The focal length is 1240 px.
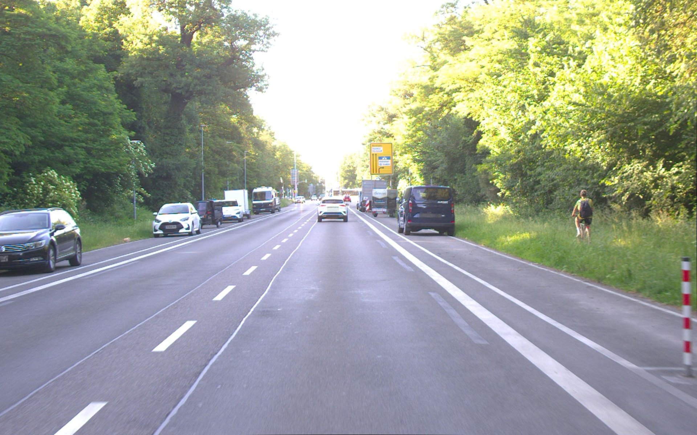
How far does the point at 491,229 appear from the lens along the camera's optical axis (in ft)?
149

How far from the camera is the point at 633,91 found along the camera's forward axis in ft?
131

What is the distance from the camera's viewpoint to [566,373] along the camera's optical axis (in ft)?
35.5

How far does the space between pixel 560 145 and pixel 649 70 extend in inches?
378

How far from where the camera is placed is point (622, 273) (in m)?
23.3

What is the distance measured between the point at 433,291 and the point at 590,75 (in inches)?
927

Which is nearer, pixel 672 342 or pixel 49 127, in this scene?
pixel 672 342

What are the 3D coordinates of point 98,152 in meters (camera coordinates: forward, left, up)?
(64.00, 12.73, 3.13)

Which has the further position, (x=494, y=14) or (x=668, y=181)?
(x=494, y=14)

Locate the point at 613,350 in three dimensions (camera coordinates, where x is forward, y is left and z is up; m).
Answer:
(12.44, -2.68, -1.37)

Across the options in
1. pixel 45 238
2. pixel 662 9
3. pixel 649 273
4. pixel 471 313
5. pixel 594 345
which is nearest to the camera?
pixel 594 345

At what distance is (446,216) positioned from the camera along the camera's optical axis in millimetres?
48829

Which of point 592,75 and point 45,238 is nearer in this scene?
point 45,238

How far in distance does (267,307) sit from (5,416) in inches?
331

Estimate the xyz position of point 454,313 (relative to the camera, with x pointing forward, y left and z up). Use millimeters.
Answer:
(15971, -1395, -1281)

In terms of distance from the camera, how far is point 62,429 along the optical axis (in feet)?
26.7

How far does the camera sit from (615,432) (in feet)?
26.6

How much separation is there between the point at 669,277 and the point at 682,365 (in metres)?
8.92

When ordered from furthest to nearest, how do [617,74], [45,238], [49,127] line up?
[49,127] → [617,74] → [45,238]

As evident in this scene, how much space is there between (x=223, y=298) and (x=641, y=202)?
27.5 metres

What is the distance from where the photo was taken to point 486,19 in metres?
77.3

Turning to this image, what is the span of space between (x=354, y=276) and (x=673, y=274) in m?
5.90

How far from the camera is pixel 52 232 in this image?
27919 millimetres
